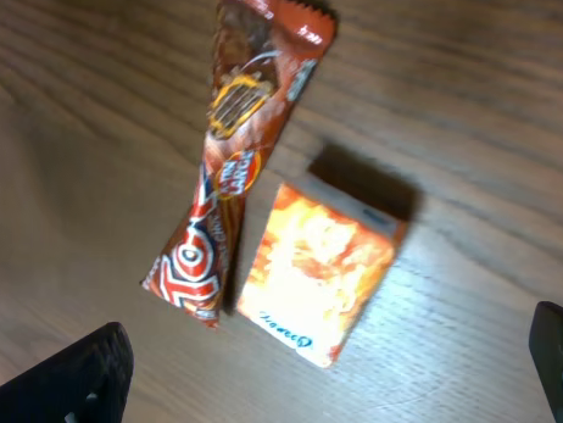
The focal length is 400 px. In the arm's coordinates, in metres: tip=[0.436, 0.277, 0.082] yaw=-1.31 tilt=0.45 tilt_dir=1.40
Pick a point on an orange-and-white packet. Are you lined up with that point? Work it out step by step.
Orange-and-white packet: pixel (329, 244)
Where the gripper would land: (386, 258)
Error right in the picture ~ -0.022 m
Error up in the picture ~ 0.003 m
Picture right, in the arm's axes = (cos(yaw), sin(yaw)) = (cos(-1.31), sin(-1.31)) = (0.258, -0.966)
Picture up, in the arm's axes = (-sin(yaw), cos(yaw)) = (0.966, 0.258)
Move = error right * picture right + error up * picture up = -0.022 * (0.258, -0.966) + 0.003 * (0.966, 0.258) = (-0.003, 0.022) m
Goal = tip + move = (0.436, 0.277) + (-0.003, 0.022) = (0.433, 0.299) m
Length of the move = sqrt((-0.003)**2 + 0.022**2) = 0.022 m
Lined up (within 0.02 m)? 0.022 >= 0.02, so no
